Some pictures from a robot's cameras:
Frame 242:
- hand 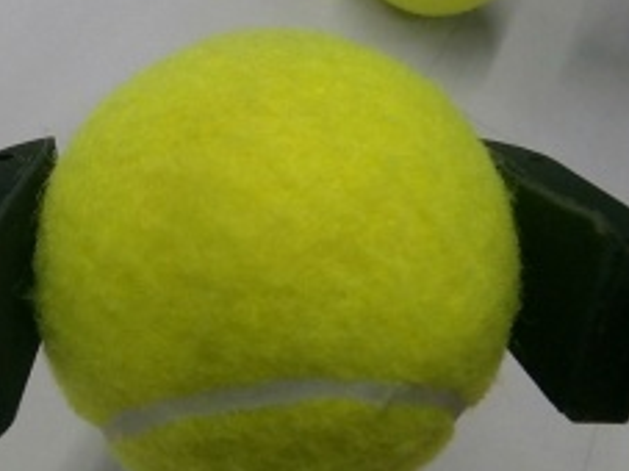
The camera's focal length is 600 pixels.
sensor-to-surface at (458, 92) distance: 23.6 cm.
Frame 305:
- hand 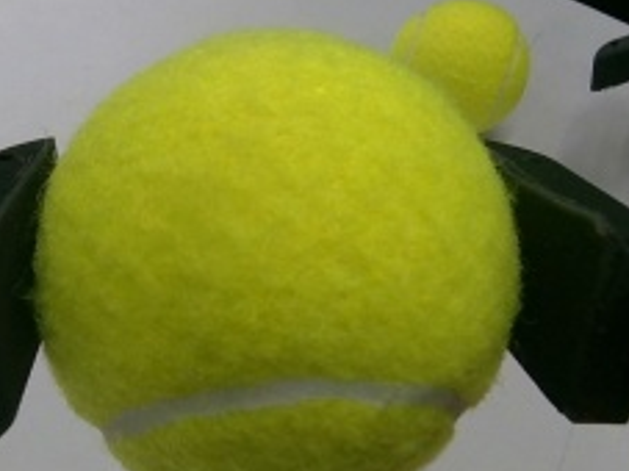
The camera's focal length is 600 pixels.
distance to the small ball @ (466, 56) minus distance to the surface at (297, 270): 23.1 cm.
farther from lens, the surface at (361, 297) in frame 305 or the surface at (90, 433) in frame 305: The surface at (90, 433) in frame 305.
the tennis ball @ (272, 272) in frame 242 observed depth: 5.1 cm.
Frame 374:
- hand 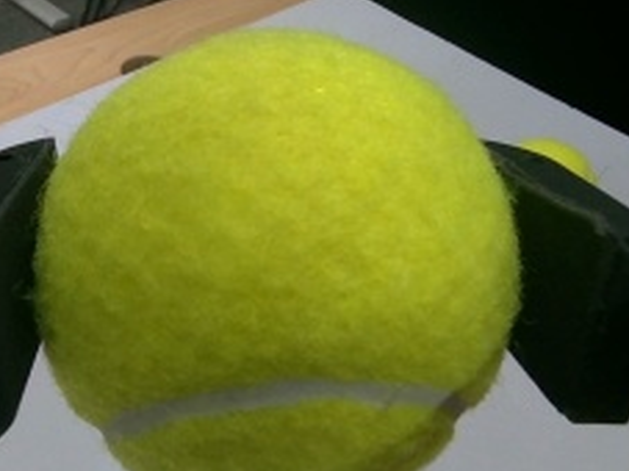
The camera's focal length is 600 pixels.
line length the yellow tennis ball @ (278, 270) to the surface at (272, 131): 1.3 cm.
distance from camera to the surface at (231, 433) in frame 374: 5.6 cm.
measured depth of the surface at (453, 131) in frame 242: 6.5 cm.
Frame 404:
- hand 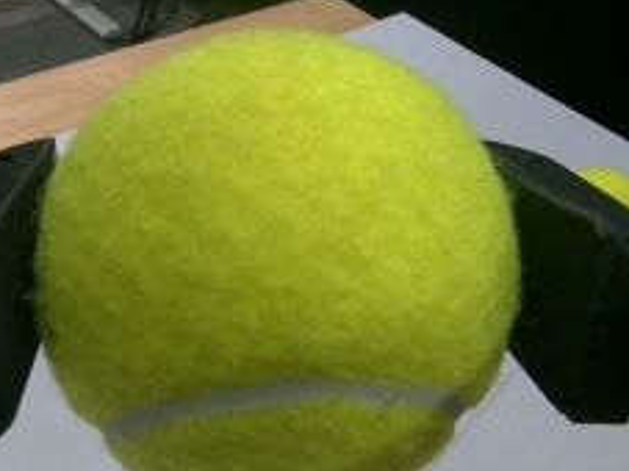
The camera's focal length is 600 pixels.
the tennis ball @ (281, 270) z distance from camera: 5.2 cm.
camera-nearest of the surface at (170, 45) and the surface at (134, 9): The surface at (170, 45).
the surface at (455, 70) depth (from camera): 60.2 cm.
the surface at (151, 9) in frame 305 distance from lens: 33.5 cm.
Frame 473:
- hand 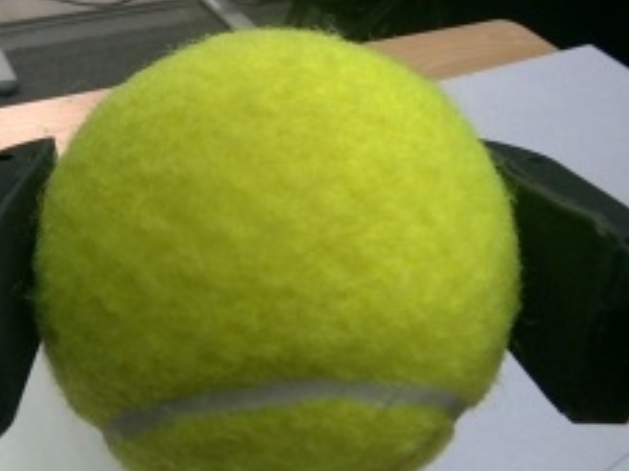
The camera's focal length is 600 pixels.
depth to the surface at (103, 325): 5.6 cm.
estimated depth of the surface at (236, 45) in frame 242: 6.4 cm.
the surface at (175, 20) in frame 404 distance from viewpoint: 197.6 cm.
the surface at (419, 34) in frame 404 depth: 64.0 cm.
